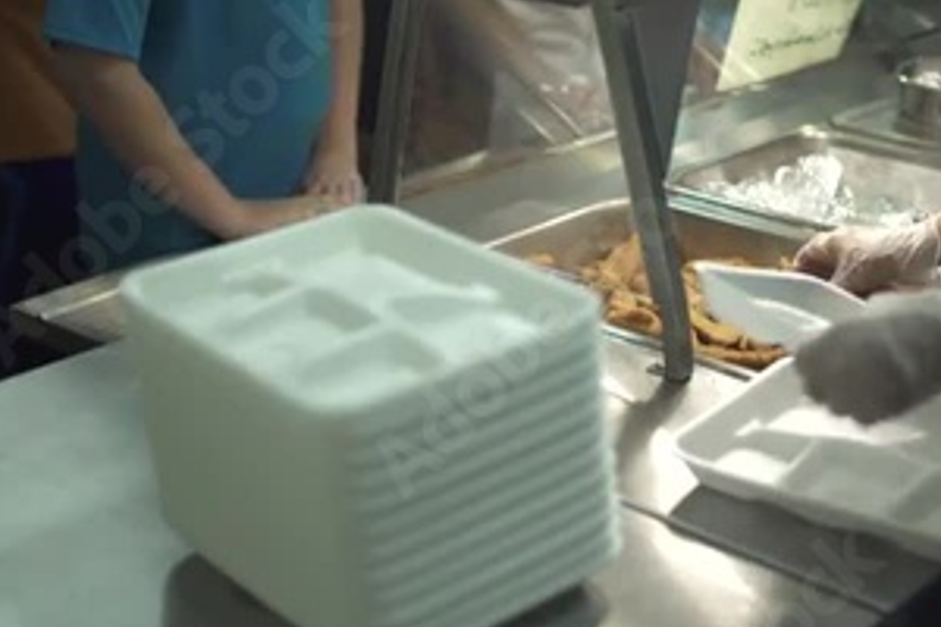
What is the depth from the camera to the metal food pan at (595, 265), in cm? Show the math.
Opposite edges: (493, 242), (780, 356)
Real size parallel to the image plane ≈ 30.5 cm
Apparent size = √((780 − 493)² + (356 − 242)²) = 309 px
Focal length ≈ 1590 px
Depth = focal length × real size ÷ apparent size = 1590 × 30.5 ÷ 309 = 156.9 cm
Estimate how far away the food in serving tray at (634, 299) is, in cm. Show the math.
Opposite edges: (528, 256), (783, 351)
Real size parallel to the image plane ≈ 23.5 cm
Apparent size = √((783 − 528)² + (351 − 256)²) = 272 px
Depth = focal length × real size ÷ apparent size = 1590 × 23.5 ÷ 272 = 137.4 cm
